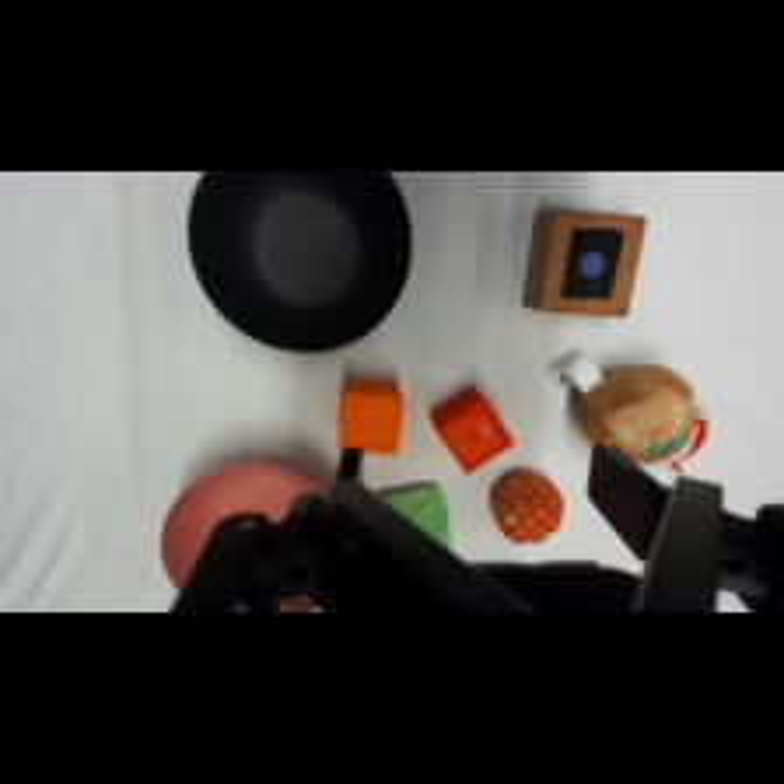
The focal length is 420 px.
Tell me how wide the orange-red cube at column 470, row 425 is. I need it in millimeters. Roughly is fine. Write numbers in words.
Fifty millimetres.

Quick check: how far is the orange-red cube at column 470, row 425 from the black bowl at column 306, row 264 (millimeters)? Roughly is fine. Write numbers in words.
Two hundred sixteen millimetres.

